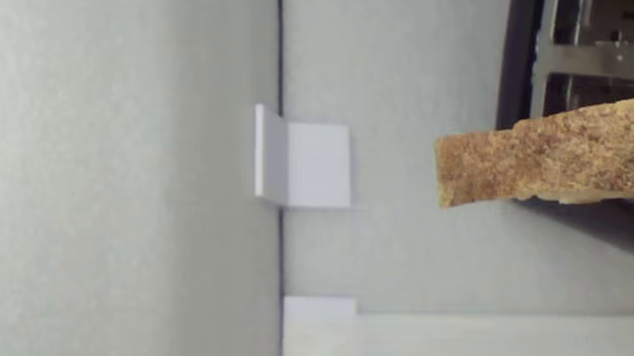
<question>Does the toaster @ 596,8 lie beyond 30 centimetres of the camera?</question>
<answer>Yep.</answer>
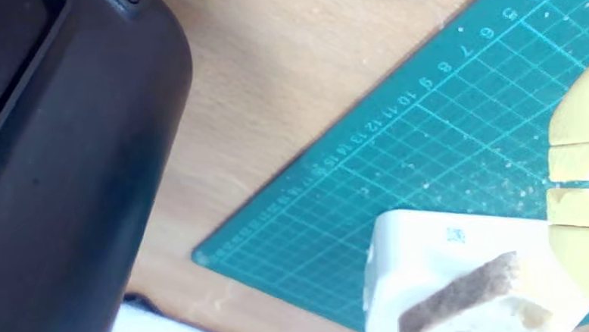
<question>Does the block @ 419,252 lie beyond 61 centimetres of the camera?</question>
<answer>Nope.</answer>
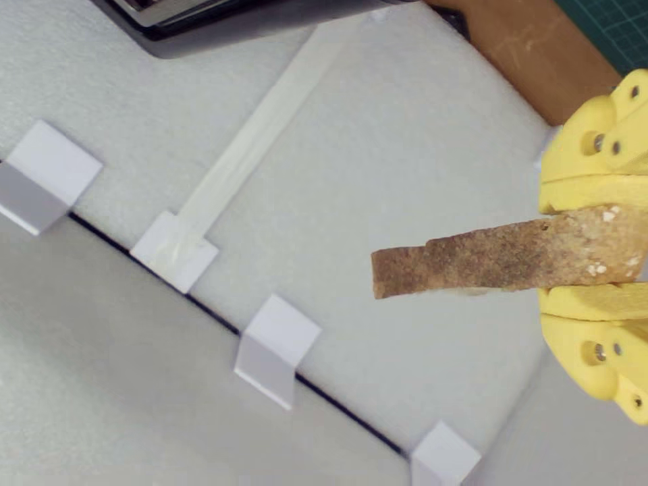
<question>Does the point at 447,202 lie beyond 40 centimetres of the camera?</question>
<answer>Yep.</answer>
